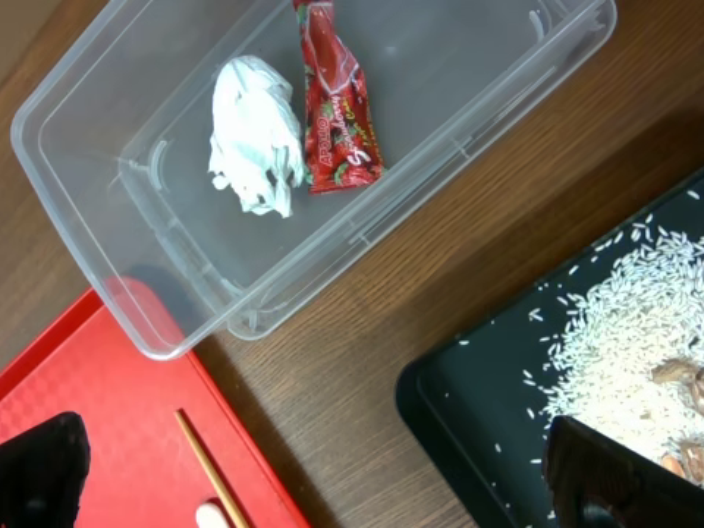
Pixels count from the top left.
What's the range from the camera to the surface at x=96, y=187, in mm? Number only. 303
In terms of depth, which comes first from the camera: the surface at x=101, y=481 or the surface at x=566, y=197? surface at x=566, y=197
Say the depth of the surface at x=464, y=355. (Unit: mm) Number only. 312
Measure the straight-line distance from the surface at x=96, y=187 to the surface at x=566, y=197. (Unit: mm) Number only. 301
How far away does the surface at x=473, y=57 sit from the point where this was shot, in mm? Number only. 311
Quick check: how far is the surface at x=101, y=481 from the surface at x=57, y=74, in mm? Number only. 313
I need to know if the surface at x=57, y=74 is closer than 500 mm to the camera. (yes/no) yes
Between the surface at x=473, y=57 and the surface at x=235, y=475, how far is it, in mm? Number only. 335
